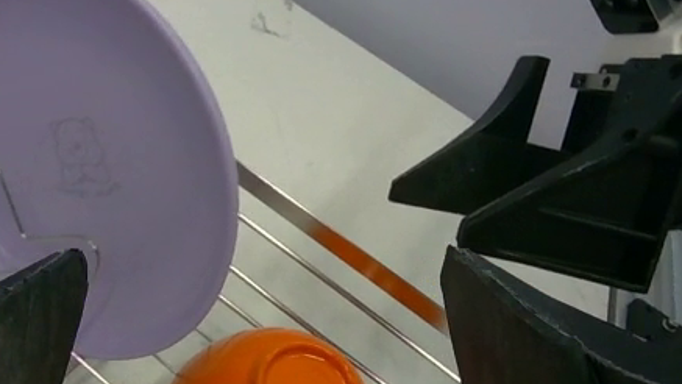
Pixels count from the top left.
Where would you grab the faint bear emblem, its right or left side, to pull it in toward the middle of the image?
right
Which sideways error, left or right from the camera's view, does the gripper have when the faint bear emblem is the reference?
right
